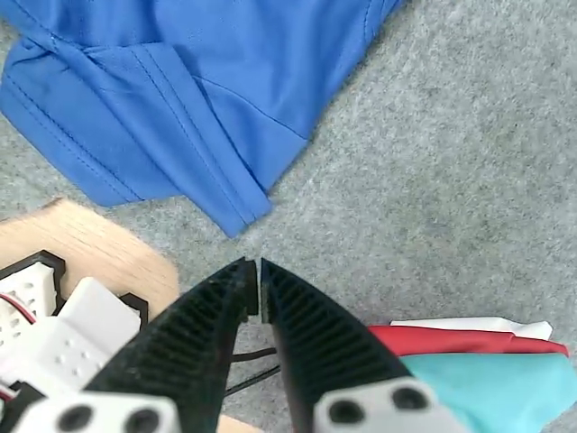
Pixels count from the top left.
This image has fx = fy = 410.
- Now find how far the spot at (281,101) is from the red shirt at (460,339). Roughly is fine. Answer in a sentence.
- The spot at (281,101) lies at a distance from the red shirt at (460,339) of about 18cm.
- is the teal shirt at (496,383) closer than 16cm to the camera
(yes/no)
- no
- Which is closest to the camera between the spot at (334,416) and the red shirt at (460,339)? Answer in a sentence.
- The spot at (334,416) and the red shirt at (460,339) differ in depth, and the closer of them is the spot at (334,416).
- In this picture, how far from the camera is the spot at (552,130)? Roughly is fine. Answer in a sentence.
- The z-distance from the camera to the spot at (552,130) is 26cm.
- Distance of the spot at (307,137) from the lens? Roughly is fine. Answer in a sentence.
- The spot at (307,137) has a depth from the camera of 23cm.
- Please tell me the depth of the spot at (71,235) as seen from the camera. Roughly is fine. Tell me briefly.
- The camera is separated from the spot at (71,235) by 24cm.
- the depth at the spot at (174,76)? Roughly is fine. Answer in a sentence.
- Looking through the camera, the spot at (174,76) is about 21cm away.
